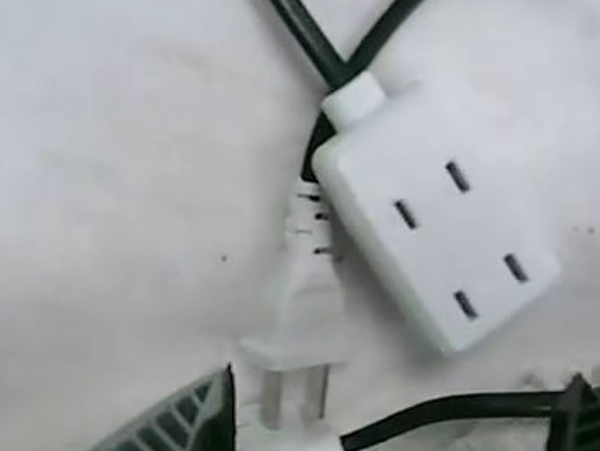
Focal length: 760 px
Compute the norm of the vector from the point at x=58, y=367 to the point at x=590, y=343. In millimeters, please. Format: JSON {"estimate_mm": 126}
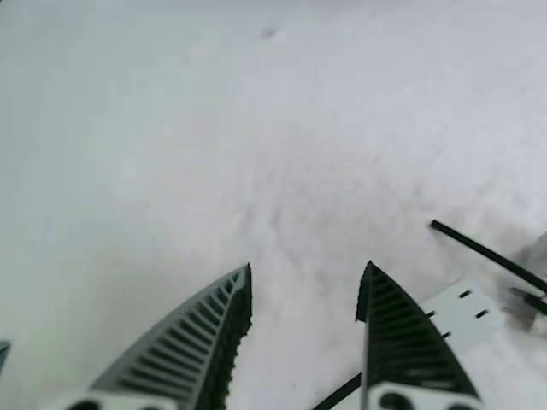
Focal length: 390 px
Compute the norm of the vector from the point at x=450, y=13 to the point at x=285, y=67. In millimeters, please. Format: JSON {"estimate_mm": 155}
